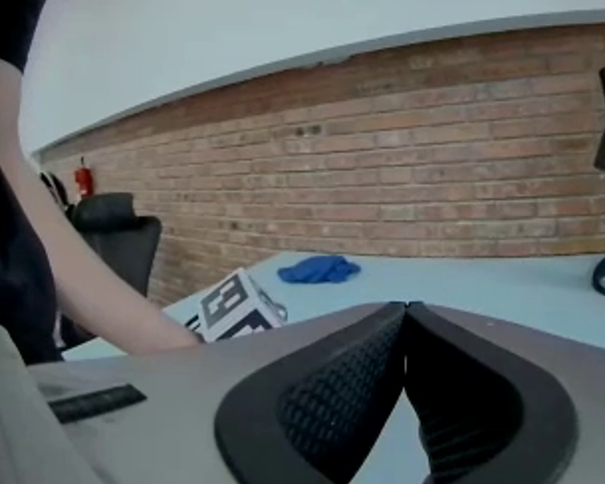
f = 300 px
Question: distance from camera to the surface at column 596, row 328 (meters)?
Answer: 0.386 m

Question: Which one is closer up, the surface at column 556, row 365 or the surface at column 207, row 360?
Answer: the surface at column 556, row 365

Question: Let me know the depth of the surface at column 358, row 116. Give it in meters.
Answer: 0.883 m

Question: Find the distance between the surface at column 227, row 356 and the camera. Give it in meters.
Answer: 0.091 m

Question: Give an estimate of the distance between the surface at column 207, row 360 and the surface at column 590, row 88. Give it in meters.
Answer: 0.937 m

